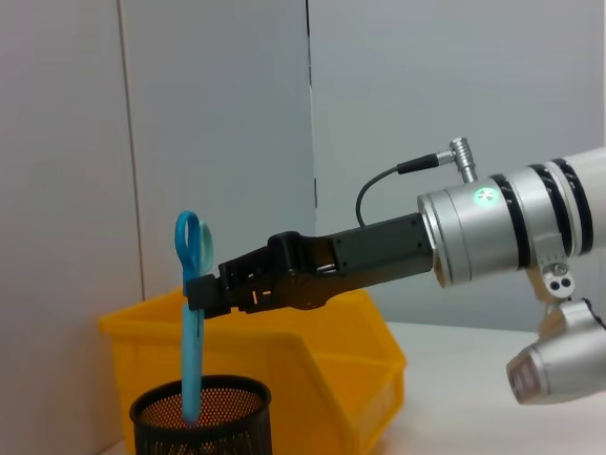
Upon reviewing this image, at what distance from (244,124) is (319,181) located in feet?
0.721

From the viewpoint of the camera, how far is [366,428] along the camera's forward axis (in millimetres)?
468

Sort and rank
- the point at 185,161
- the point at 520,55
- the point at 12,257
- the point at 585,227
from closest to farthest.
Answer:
the point at 585,227, the point at 12,257, the point at 185,161, the point at 520,55

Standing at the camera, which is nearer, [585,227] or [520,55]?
[585,227]

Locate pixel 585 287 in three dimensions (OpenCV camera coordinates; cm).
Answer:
(38.5, 8.2, 88.7)

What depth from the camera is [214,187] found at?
2.312ft

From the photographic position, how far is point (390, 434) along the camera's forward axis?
55.7 centimetres

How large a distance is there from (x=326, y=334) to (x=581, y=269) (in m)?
0.472

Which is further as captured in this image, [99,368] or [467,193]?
[99,368]

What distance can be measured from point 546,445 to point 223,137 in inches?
17.43

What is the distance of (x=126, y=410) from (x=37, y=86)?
0.877ft

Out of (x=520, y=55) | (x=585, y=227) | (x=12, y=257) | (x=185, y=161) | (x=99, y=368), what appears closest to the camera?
(x=585, y=227)

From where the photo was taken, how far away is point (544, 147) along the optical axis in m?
0.855

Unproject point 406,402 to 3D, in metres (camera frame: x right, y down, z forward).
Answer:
(0.100, 0.169, 0.620)

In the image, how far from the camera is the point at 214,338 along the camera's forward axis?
47.3cm

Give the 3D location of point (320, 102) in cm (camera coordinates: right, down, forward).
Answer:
(2.6, -18.2, 93.0)

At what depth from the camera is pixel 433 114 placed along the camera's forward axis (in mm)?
885

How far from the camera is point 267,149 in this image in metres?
0.812

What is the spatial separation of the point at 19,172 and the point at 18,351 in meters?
0.132

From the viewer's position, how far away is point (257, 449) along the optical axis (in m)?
0.360

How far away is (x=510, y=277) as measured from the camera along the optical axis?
0.895 metres

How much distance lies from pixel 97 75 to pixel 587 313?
1.365ft

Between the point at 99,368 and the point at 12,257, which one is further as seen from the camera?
the point at 99,368
